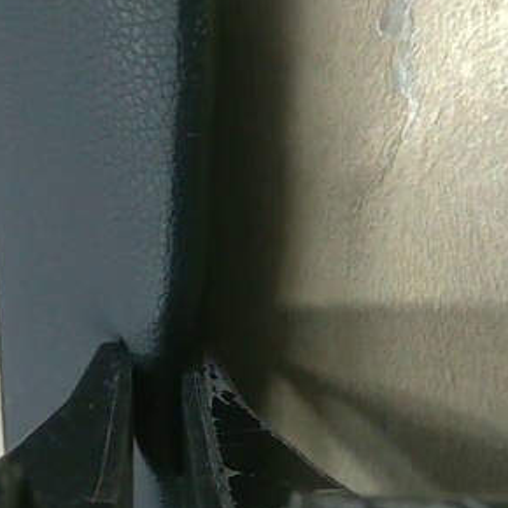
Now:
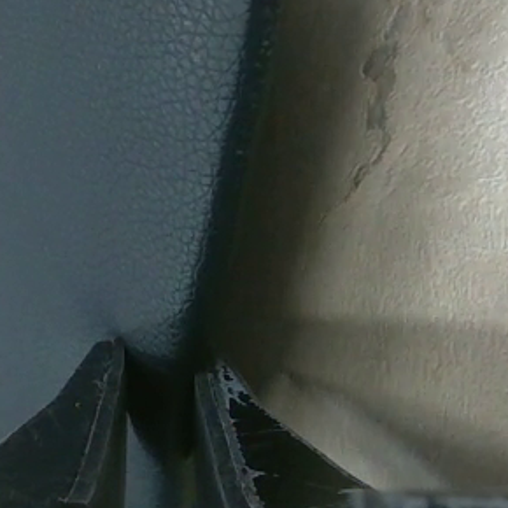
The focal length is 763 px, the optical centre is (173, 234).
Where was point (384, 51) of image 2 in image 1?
out of view
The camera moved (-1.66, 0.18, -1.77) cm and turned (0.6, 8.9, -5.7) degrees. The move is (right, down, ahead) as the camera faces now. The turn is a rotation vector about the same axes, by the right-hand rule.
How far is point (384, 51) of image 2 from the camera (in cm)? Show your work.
In image 1: out of view, so can't triangulate
Depth ≈ 11.9 cm
